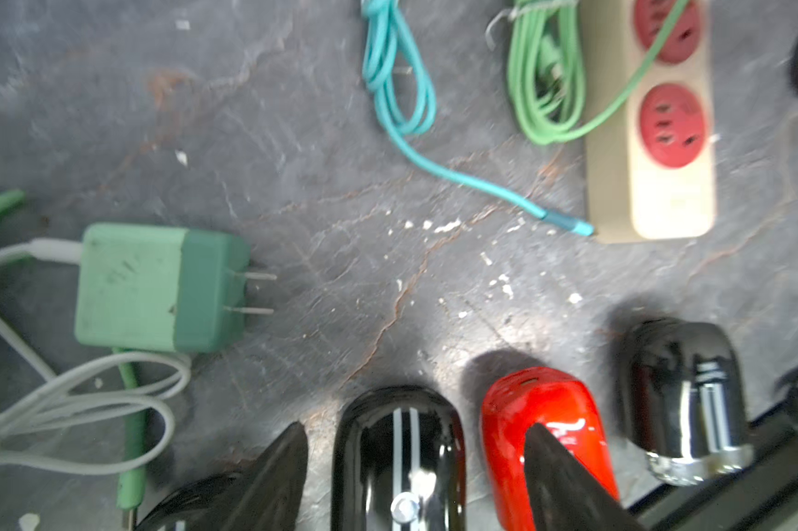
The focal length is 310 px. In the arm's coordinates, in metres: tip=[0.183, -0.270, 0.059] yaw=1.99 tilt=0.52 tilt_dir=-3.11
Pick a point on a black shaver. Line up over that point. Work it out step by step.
Black shaver: at (400, 458)
Spot straight below the gripper: (400, 387)
Offset right in the image ≈ -0.002 m
Offset up in the image ≈ -0.021 m
Image right, in the arm's axes = (cos(yaw), sin(yaw)) = (cos(1.99), sin(1.99)) = (-0.407, 0.913)
Image up, in the arm's axes = (-sin(yaw), cos(yaw)) = (-0.913, -0.407)
Move = offset right · image right + offset up · image up = -0.002 · (-0.407, 0.913) + (-0.021) · (-0.913, -0.407) = (0.020, 0.007) m
New position = tip + move = (0.183, -0.270) + (0.020, 0.007) = (0.203, -0.263) m
Distance to move = √(0.020² + 0.007²) = 0.021 m
Lined up before moving (within 0.02 m)? 0.021 ≥ 0.02, so no
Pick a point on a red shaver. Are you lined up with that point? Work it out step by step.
Red shaver: at (542, 408)
Spot straight below the gripper: (400, 387)
Offset right in the image ≈ 0.059 m
Offset up in the image ≈ -0.009 m
Image right, in the arm's axes = (cos(yaw), sin(yaw)) = (cos(1.99), sin(1.99)) = (-0.407, 0.913)
Image up, in the arm's axes = (-sin(yaw), cos(yaw)) = (-0.913, -0.407)
Move = offset right · image right + offset up · image up = 0.059 · (-0.407, 0.913) + (-0.009) · (-0.913, -0.407) = (-0.016, 0.058) m
New position = tip + move = (0.183, -0.270) + (-0.016, 0.058) = (0.167, -0.212) m
Distance to move = √((-0.016)² + 0.058²) = 0.060 m
Lined up (within 0.02 m)? 0.060 ≥ 0.02, so no
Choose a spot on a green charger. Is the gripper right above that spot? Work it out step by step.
Green charger: at (159, 287)
Spot straight below the gripper: (400, 387)
Offset right in the image ≈ -0.084 m
Offset up in the image ≈ 0.042 m
Image right, in the arm's axes = (cos(yaw), sin(yaw)) = (cos(1.99), sin(1.99)) = (-0.407, 0.913)
Image up, in the arm's axes = (-sin(yaw), cos(yaw)) = (-0.913, -0.407)
Move = offset right · image right + offset up · image up = -0.084 · (-0.407, 0.913) + 0.042 · (-0.913, -0.407) = (-0.004, -0.094) m
New position = tip + move = (0.183, -0.270) + (-0.004, -0.094) = (0.179, -0.364) m
Distance to move = √((-0.004)² + (-0.094)²) = 0.094 m
Lined up (within 0.02 m)? 0.094 ≥ 0.02, so no
